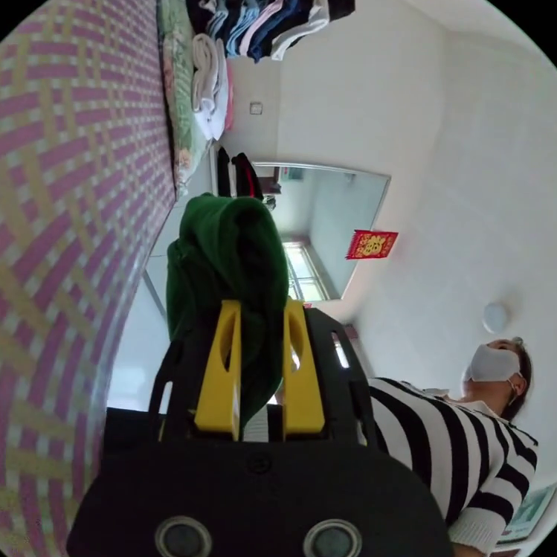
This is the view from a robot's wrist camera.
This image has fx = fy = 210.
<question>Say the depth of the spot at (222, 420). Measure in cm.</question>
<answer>The spot at (222, 420) sits about 5.7 centimeters away.</answer>
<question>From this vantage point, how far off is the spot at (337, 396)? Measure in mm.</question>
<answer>Somewhere near 66 millimeters.</answer>
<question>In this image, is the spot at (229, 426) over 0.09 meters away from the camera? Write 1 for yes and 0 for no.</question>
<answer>0</answer>
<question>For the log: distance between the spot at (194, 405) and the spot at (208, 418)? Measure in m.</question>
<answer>I'd say 0.007 meters.</answer>
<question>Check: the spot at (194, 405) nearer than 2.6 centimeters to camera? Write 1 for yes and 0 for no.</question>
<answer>0</answer>
